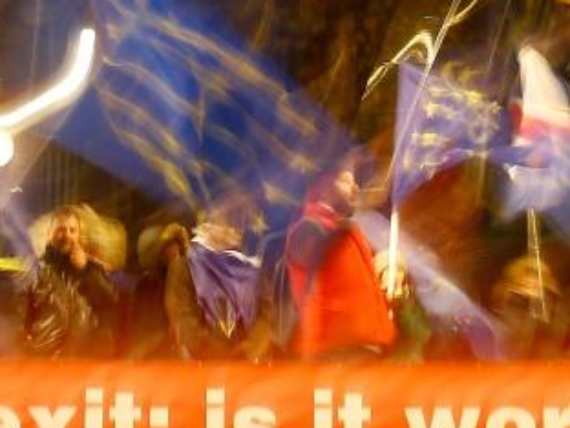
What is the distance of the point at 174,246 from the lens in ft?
33.0

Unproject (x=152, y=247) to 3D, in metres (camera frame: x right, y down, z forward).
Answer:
(-0.69, 0.18, 10.27)

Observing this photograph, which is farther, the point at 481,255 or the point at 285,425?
the point at 481,255

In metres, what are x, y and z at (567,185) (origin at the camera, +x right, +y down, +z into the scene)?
(1.61, -0.16, 11.20)

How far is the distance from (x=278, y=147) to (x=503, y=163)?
3786 mm

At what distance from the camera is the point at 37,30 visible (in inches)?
582

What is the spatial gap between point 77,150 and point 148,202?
69 cm

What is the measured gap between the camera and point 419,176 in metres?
11.7

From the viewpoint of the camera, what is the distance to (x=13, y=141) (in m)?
13.3

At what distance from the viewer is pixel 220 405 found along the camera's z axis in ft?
27.4

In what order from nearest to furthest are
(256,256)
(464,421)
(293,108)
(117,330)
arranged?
1. (464,421)
2. (117,330)
3. (256,256)
4. (293,108)

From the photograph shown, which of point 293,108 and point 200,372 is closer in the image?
point 200,372

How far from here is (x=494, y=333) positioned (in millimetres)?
9555

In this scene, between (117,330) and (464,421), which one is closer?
(464,421)

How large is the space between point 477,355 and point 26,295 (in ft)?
7.33

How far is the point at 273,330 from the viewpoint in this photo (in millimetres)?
9789

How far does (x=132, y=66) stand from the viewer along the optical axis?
48.2 ft

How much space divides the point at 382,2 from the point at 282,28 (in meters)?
1.14

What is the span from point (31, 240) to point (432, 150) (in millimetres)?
2600

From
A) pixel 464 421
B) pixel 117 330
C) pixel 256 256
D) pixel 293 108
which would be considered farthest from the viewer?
pixel 293 108

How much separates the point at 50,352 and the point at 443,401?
2192mm

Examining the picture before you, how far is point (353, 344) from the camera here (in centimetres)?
910

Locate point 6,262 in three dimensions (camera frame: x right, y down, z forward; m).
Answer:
(-1.44, 0.25, 10.23)
